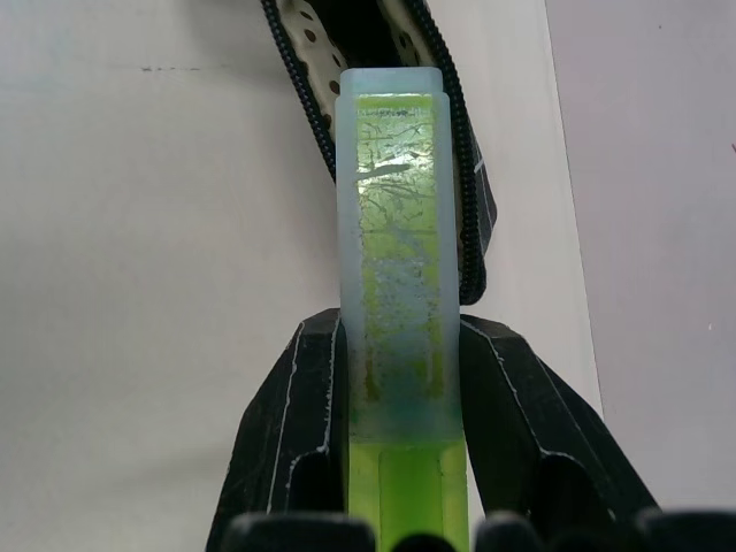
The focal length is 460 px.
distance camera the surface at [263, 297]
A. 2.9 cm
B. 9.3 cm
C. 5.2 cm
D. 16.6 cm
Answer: D
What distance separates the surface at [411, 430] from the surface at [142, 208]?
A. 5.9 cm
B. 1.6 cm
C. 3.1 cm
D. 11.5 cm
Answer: D
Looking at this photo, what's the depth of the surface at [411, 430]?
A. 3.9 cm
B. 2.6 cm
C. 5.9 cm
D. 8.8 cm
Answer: D
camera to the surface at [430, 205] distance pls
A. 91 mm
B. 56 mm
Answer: A
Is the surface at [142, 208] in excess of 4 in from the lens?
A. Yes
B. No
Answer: A
